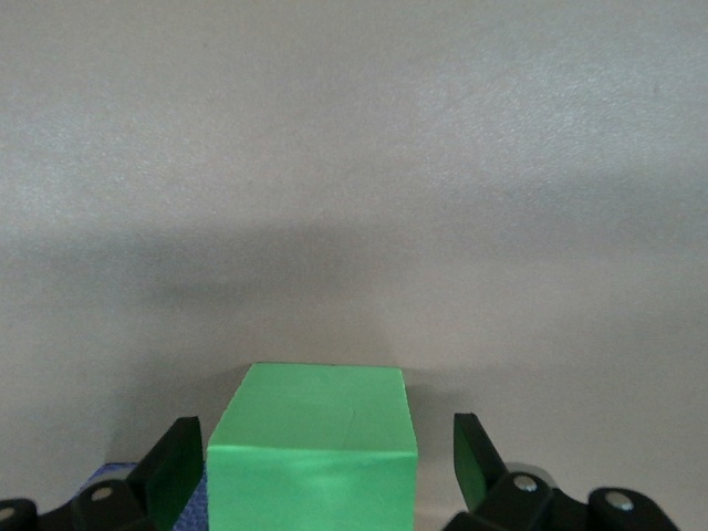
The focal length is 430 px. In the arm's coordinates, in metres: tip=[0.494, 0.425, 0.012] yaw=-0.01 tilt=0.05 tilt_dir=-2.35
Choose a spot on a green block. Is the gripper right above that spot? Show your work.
Green block: pixel (312, 448)
Where the gripper would land: (328, 423)
Offset right in the image ~ 0.001 m
Offset up in the image ~ 0.019 m, ignoring height (the point only appears below the landing spot because of the viewpoint)
Image right, in the arm's axes = (cos(yaw), sin(yaw)) = (cos(-0.01), sin(-0.01)) = (1.000, -0.010)
Image up, in the arm's axes = (-sin(yaw), cos(yaw)) = (0.010, 1.000)
Move = offset right * image right + offset up * image up = 0.001 * (1.000, -0.010) + 0.019 * (0.010, 1.000) = (0.001, 0.019) m
Goal = tip + move = (0.494, 0.425) + (0.001, 0.019) = (0.495, 0.444) m
Distance to move = sqrt(0.001**2 + 0.019**2) = 0.019 m
Lined up (within 0.02 m)? 0.019 < 0.02, so yes
